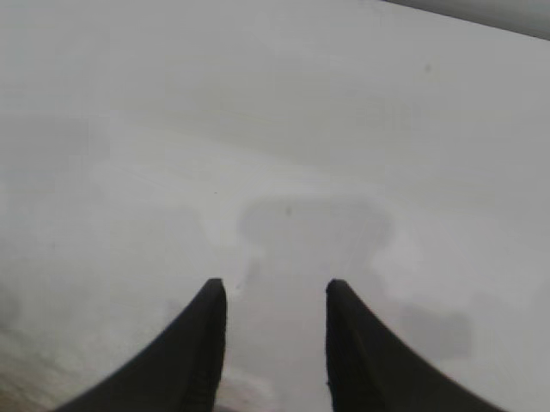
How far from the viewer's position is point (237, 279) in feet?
0.91

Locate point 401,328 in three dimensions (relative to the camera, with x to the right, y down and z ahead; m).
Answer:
(0.074, 0.079, 0.264)

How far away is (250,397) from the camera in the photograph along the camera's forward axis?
0.27 metres

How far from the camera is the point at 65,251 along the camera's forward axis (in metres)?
0.29

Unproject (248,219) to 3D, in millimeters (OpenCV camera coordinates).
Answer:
(-19, 15, 285)

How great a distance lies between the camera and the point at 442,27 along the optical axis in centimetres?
30.0

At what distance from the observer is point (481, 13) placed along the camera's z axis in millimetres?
314

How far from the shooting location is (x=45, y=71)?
31.7cm

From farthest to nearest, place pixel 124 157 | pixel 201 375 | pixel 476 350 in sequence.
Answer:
pixel 124 157, pixel 476 350, pixel 201 375

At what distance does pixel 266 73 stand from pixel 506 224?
18.1 cm

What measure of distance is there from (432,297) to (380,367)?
0.20 meters

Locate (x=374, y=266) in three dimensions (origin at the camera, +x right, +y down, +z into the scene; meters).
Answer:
(0.059, 0.043, 0.272)

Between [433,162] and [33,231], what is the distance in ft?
0.87

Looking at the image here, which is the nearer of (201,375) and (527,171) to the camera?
(201,375)

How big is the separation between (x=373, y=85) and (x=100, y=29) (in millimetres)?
198

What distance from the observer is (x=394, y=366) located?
0.260 feet

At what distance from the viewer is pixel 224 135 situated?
296 mm

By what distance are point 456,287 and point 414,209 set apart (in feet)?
0.17

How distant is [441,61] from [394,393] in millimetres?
269

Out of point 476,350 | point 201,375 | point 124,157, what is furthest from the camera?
point 124,157

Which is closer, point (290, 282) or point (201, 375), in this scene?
point (201, 375)

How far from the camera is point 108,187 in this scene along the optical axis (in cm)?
29.7
